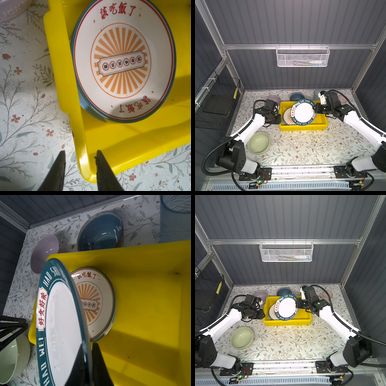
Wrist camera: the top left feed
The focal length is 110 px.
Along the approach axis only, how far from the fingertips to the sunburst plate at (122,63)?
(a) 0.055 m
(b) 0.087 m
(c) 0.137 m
(c)
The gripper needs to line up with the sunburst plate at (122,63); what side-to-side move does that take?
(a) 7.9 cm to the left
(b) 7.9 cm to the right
(b)
